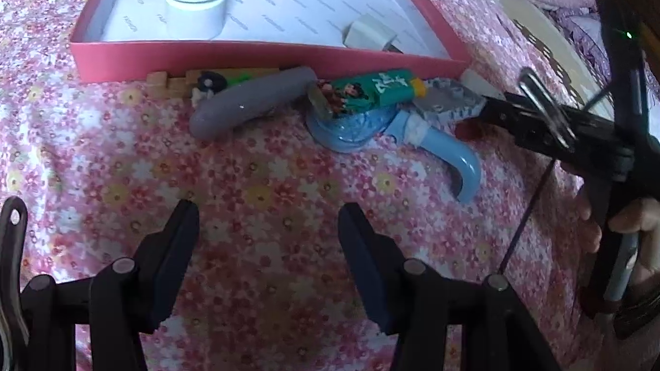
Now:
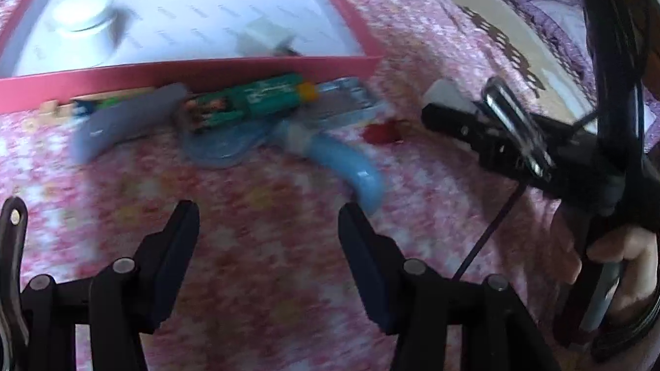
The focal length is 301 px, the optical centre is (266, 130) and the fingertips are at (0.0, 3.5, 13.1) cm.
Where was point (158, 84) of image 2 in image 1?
[282, 65]
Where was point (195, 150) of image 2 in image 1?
[330, 133]
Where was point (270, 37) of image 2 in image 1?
[382, 33]
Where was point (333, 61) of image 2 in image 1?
[433, 62]
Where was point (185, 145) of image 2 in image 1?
[315, 128]
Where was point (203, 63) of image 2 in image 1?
[328, 50]
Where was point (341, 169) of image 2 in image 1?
[449, 160]
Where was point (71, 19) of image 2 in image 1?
out of view
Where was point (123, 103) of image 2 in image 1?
[253, 80]
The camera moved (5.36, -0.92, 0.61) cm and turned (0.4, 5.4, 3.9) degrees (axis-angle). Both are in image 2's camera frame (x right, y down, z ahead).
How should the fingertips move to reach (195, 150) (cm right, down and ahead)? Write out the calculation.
Match in image 1: (330, 133)
Lens distortion: small
With the camera's turn undone = (330, 133) rotated by (-0.4, -5.4, -3.9) degrees = (301, 132)
Disparity in x = 301 - 195 = 106 px
Pixels from centre = 301 - 266 = 35 px
Depth = (focal length * move right - pixels from centre * move ahead) / disparity = (301 * 5.36 - 35 * 0.61) / 106 = (1613.36 - 21.35) / 106 = 1592.01 / 106 = 15.0 cm
Right of the camera = (x - centre x) * depth / focal length = (195 - 266) * 15.0 / 301 = -3.5 cm
Down from the camera = (y - centre y) * depth / focal length = (150 - 130) * 15.0 / 301 = 1.0 cm
From the fingertips = (right, down, depth) - fingertips = (-3.5, 1.0, 15.0) - (0.0, 3.5, 13.1) = (-3.5, -2.5, 1.9) cm
Is that point where the fingertips would close? no
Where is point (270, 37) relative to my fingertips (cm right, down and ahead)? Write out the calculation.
Match in image 1: (382, 33)
Lens distortion: too large to triangulate
Estimated depth ~ 19.3 cm
Right of the camera ~ 0.3 cm
Down from the camera ~ -6.2 cm
From the fingertips = (right, down, depth) - fingertips = (0.3, -6.2, 19.3) - (0.0, 3.5, 13.1) = (0.3, -9.7, 6.2) cm
Is that point where the fingertips would close? no
